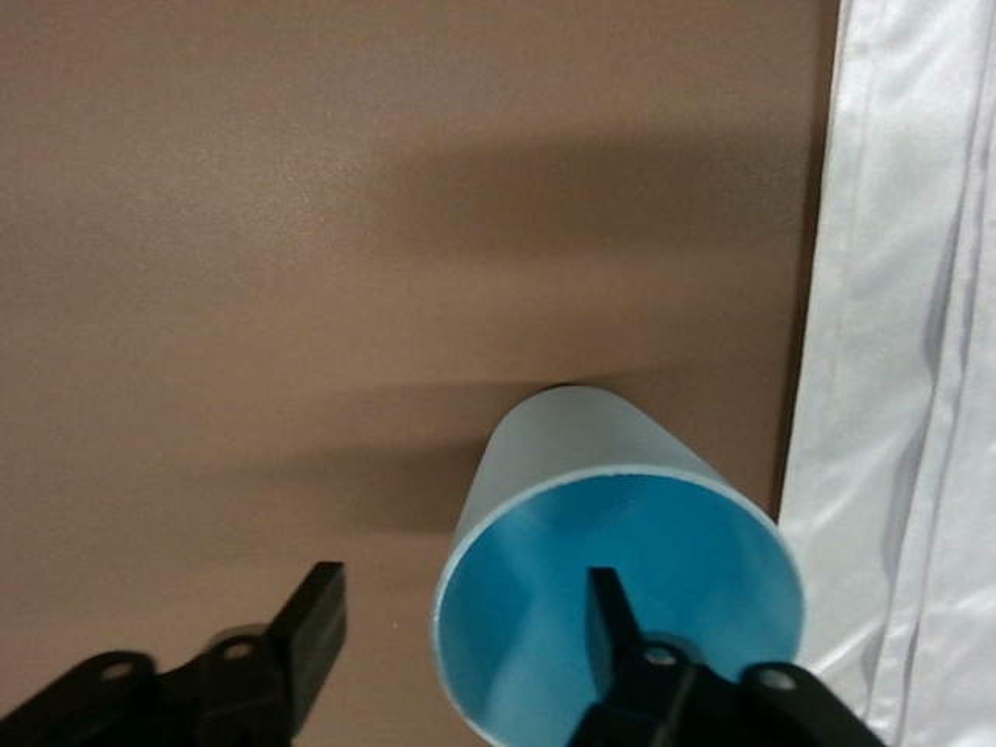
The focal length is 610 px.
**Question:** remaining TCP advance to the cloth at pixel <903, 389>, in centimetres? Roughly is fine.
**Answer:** 3cm

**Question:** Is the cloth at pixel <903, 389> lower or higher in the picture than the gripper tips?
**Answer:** Higher

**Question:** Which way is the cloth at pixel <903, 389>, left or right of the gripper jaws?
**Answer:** Right

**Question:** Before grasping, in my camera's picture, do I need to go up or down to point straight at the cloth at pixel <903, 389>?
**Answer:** Up

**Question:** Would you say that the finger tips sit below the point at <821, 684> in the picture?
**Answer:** No

